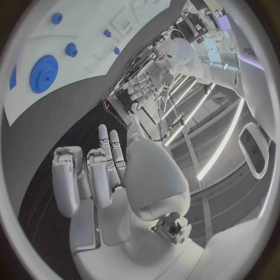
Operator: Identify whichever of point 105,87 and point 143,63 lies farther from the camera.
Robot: point 143,63
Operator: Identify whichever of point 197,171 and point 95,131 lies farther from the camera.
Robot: point 197,171
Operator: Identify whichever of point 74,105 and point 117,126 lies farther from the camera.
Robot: point 117,126
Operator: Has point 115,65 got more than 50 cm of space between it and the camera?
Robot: No.
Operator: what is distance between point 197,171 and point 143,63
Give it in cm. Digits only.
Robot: 234.7
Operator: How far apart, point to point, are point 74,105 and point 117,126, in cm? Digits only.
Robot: 84.4
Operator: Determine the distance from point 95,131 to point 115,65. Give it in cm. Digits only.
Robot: 68.0
